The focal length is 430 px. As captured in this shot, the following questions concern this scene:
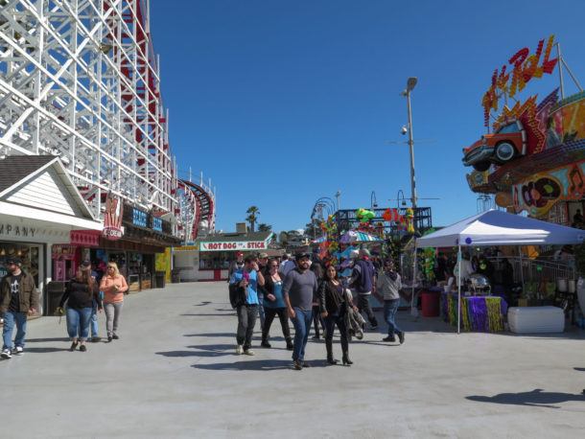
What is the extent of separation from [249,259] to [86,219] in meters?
8.92

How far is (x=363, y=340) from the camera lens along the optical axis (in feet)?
27.7

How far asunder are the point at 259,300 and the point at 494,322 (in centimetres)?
506

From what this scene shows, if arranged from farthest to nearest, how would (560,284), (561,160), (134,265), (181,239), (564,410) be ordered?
(181,239) → (134,265) → (561,160) → (560,284) → (564,410)

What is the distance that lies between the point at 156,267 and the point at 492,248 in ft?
78.3

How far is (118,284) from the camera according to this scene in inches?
345

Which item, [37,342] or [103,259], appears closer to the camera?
[37,342]

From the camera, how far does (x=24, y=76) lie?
1549 cm

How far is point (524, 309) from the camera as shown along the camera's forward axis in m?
9.03

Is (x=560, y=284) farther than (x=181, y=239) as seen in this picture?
No

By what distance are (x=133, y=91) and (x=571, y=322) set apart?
2349cm

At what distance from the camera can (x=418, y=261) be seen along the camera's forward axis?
1650cm

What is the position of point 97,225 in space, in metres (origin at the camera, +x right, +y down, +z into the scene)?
(-6.68, 0.21, 14.73)

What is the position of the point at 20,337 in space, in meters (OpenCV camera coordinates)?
(-4.90, 2.13, 7.75)

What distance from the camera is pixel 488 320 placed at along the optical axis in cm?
922

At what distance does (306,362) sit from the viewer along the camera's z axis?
6.54m

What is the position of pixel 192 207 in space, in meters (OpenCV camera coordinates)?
(-9.86, -1.18, 42.38)

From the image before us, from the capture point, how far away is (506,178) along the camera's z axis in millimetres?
18484

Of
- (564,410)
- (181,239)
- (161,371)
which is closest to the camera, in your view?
(564,410)

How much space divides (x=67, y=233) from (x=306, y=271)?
11062 mm

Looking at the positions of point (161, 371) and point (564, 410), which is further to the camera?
point (161, 371)

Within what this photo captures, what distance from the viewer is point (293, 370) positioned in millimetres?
6273

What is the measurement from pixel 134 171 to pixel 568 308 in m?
20.7
